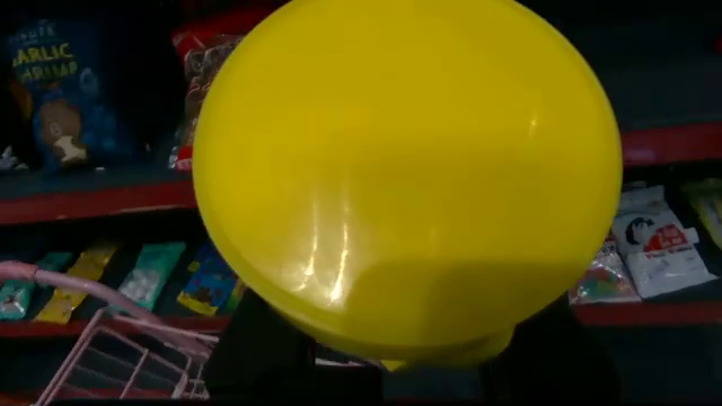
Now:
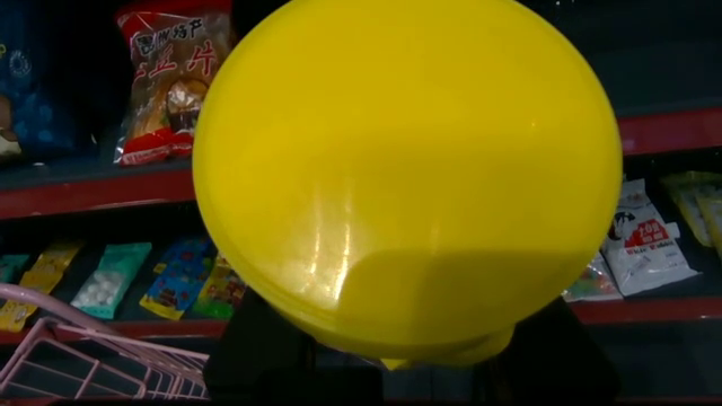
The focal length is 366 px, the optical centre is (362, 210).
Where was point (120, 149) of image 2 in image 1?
[174, 156]
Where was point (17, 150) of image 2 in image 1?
[83, 156]
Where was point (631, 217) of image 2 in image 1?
[650, 222]
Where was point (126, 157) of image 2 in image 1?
[181, 163]
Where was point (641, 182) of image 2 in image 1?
[659, 188]
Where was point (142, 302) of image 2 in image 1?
[179, 298]
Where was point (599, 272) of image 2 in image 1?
[619, 275]
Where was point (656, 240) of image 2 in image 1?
[674, 245]
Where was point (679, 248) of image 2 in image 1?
[698, 253]
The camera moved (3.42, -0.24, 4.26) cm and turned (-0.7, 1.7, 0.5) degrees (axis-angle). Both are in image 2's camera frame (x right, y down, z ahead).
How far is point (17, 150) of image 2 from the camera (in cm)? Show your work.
Match in image 1: (83, 156)
Lens distortion: small
With the camera's turn undone = (83, 156) rotated by (0.7, -1.7, -0.5) degrees = (64, 153)
Shift in x = 64 - 17 = 47 px
Pixels from centre = 64 - 362 = -298 px
Depth = (focal length * move right - pixels from centre * move ahead) / shift = (366 * 3.42 - (-298) * 4.26) / 47 = (1251.72 - (-1269.48)) / 47 = 2521.2 / 47 = 53.6 cm
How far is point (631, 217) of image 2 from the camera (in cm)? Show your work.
Match in image 1: (650, 222)
Lens distortion: small
With the camera's turn undone = (650, 222) rotated by (0.7, -1.7, -0.5) degrees = (633, 215)
Shift in x = 633 - 631 = 2 px, too small to triangulate
Depth: about 71.7 cm
